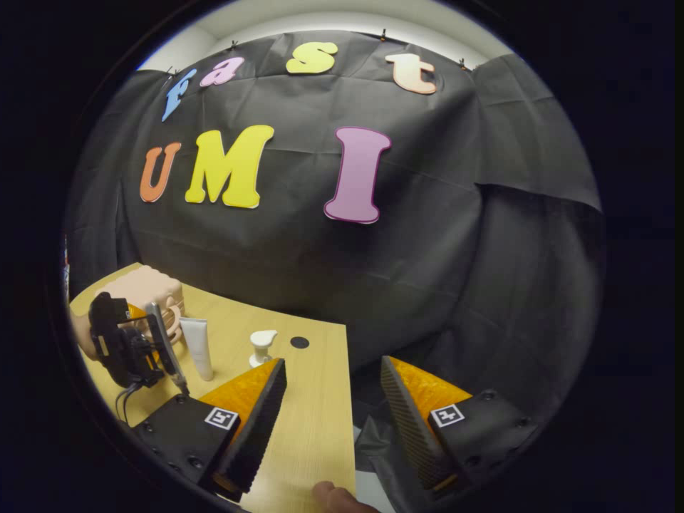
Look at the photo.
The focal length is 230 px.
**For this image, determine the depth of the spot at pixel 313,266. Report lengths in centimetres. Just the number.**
76.4

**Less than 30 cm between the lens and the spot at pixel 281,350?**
nope

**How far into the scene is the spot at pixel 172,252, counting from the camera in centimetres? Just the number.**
75.5

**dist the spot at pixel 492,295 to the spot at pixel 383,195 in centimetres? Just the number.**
51.2

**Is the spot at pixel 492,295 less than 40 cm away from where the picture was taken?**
nope

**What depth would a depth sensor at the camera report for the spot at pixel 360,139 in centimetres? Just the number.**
65.2

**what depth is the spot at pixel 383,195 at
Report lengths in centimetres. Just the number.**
70.4

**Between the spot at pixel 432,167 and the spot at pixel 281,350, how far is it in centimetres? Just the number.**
79.2

